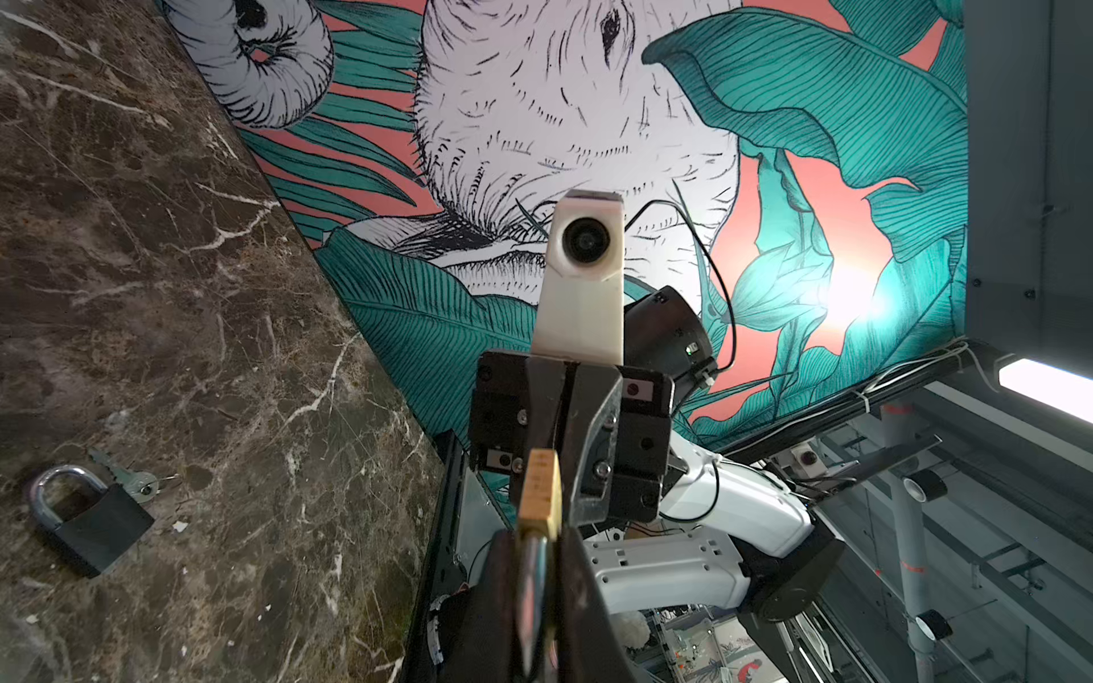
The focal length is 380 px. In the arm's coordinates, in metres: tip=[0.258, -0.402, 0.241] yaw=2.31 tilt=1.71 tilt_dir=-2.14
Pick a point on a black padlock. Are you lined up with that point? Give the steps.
Black padlock: pixel (89, 519)
Where the gripper would land if it went straight down: below the image
Offset right in the image ≈ -0.055 m
Offset up in the image ≈ 0.088 m
Image right, in the arm's axes = (cos(yaw), sin(yaw)) = (cos(2.31), sin(2.31)) = (-0.674, 0.739)
Image up, in the arm's axes = (-sin(yaw), cos(yaw)) = (-0.739, -0.674)
Move = offset right × image right + offset up × image up = -0.055 × (-0.674, 0.739) + 0.088 × (-0.739, -0.674) = (-0.028, -0.100) m
Target = tip + move = (0.258, -0.402) + (-0.028, -0.100) = (0.230, -0.502) m
Length of the move = √((-0.028)² + (-0.100)²) = 0.104 m
Lined up (within 0.02 m)? 0.104 ≥ 0.02, so no
